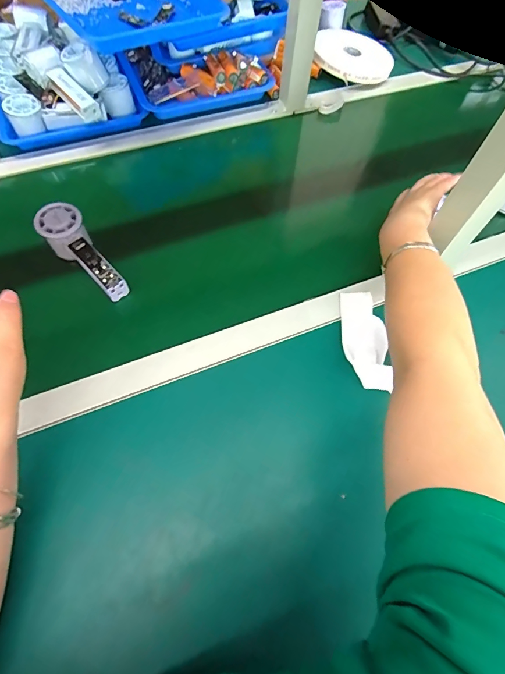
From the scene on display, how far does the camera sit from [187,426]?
0.405m

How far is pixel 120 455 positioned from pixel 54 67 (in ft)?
2.068

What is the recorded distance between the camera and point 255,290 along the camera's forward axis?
984mm

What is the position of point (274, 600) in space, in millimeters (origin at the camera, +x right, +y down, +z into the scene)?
(21, 253, 334)

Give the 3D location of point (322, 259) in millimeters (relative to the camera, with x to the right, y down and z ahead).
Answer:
(194, -213, 960)

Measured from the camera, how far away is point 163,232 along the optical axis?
541 millimetres

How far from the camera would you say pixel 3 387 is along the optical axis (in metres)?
0.292

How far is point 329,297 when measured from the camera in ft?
1.586

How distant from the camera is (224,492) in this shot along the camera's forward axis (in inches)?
14.92

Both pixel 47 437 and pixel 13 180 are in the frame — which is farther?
pixel 13 180

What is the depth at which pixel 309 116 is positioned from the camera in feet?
2.340

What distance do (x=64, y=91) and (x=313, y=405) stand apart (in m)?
0.640

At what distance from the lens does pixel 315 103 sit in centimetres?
70.5

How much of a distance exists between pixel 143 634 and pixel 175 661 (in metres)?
0.036

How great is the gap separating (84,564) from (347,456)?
0.947 ft

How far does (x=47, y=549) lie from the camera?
1.102 feet

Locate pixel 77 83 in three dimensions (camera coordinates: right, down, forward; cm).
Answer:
(-29.2, -42.4, 58.1)

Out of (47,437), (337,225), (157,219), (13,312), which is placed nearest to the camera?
(13,312)

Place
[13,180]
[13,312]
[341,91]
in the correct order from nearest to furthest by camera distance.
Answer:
1. [13,312]
2. [13,180]
3. [341,91]

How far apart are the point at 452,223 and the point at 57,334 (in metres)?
0.537

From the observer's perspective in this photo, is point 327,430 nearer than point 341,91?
Yes

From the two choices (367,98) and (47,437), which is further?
(367,98)

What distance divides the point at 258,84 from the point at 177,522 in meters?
0.751
